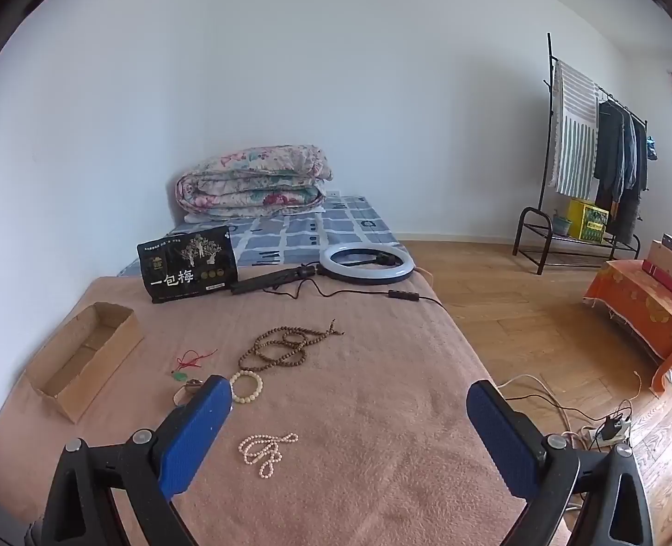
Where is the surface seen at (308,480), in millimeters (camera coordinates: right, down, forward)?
(-33, 231, 257)

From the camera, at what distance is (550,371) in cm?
77.2

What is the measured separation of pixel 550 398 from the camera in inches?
26.19

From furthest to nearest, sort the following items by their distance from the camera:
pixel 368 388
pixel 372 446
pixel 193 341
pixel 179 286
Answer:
pixel 179 286 > pixel 193 341 > pixel 368 388 > pixel 372 446

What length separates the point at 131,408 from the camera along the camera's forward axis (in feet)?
1.043

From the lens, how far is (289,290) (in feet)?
2.134

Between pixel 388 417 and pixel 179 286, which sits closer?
pixel 388 417

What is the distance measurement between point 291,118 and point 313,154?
1.659ft

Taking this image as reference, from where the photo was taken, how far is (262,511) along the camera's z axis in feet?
0.710

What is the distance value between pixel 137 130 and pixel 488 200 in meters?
2.144

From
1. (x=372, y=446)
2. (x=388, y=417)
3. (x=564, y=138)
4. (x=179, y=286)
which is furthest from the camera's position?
(x=564, y=138)

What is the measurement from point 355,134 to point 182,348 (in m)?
1.558

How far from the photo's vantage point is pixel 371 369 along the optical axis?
0.421 meters

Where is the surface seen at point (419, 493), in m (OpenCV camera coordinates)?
(0.091, 0.242, 0.236)

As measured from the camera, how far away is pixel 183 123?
1232 mm

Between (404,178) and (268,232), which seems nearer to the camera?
(268,232)

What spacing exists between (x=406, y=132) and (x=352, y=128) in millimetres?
342

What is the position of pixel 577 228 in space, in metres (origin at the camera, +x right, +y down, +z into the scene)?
(1.700, -0.358, 1.459)

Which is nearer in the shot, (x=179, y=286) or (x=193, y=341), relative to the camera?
(x=193, y=341)

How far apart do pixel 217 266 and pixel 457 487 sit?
62.8 cm

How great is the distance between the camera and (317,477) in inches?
10.24

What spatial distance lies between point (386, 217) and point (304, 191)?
737 mm

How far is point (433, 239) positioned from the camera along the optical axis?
1939 millimetres
